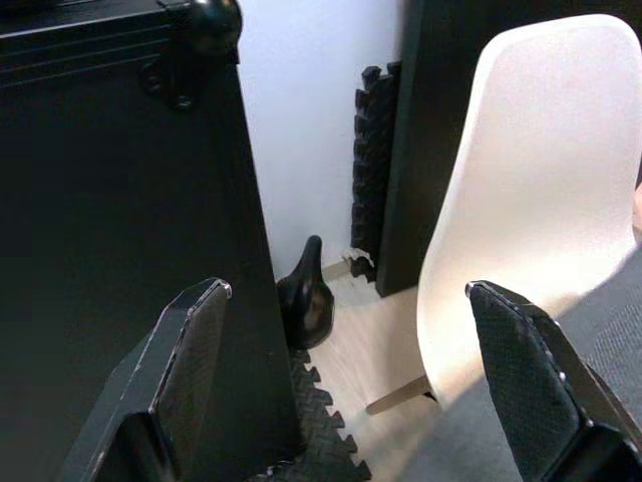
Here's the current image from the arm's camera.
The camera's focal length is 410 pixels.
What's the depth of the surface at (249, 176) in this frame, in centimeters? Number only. 32.2
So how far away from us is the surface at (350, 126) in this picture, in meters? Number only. 0.802
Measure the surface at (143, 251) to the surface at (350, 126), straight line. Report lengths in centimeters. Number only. 56.5
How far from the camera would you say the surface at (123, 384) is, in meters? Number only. 0.072
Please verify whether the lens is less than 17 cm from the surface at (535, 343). Yes
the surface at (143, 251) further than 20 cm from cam Yes
